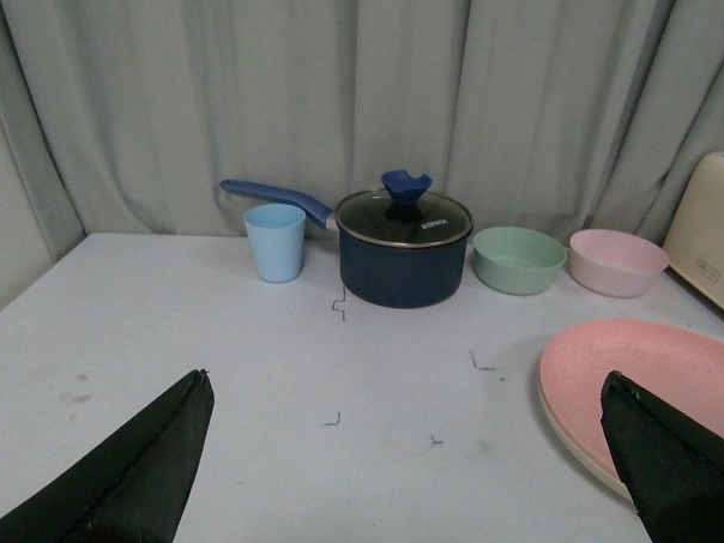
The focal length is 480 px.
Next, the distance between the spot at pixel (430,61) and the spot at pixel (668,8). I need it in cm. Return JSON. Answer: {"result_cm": 27.6}
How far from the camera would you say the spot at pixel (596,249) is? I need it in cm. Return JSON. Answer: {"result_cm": 67.7}
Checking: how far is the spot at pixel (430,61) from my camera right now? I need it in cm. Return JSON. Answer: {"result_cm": 55.8}
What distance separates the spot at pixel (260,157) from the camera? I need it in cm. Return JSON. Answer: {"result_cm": 62.5}
